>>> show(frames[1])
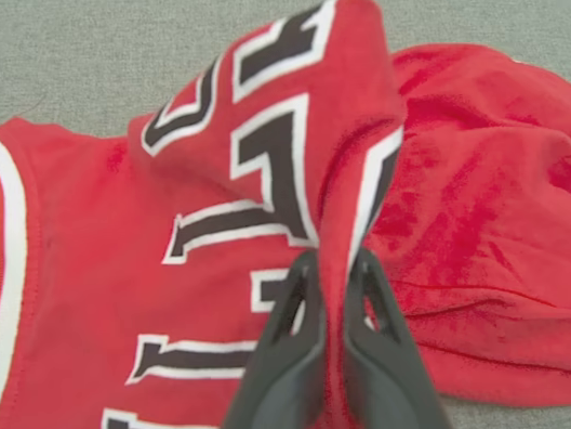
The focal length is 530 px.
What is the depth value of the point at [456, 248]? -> 198 mm
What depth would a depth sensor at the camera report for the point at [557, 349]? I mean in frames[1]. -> 195 mm
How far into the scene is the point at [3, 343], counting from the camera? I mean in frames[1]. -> 193 mm
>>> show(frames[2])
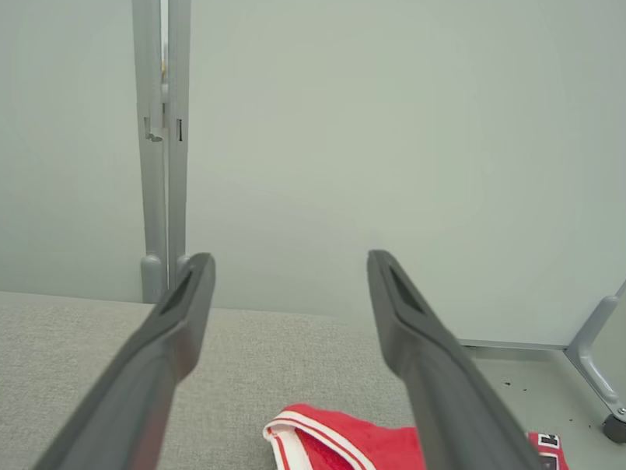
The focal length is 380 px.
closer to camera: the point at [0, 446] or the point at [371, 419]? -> the point at [0, 446]
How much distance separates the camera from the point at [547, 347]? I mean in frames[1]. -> 195 mm
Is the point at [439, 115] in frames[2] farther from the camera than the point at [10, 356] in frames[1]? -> yes
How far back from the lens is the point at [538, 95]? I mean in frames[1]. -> 238 mm
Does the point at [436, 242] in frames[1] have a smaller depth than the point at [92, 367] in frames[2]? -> yes
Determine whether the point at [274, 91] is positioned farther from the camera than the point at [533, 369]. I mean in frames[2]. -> no
